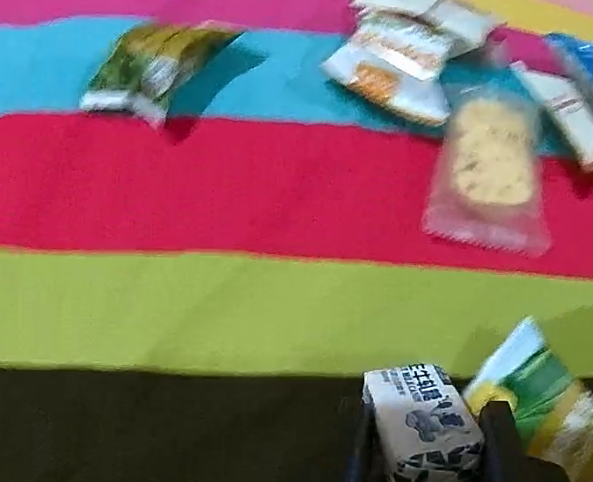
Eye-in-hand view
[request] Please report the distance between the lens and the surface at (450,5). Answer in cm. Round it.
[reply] 24 centimetres.
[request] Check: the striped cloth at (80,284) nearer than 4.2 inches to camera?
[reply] nope
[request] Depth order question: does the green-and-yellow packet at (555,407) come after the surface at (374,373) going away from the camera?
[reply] yep
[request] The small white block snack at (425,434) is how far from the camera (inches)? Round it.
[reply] 4 inches or so.
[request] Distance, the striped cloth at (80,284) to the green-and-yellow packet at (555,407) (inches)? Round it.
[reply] I get 6 inches.
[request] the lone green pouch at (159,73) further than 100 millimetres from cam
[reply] yep
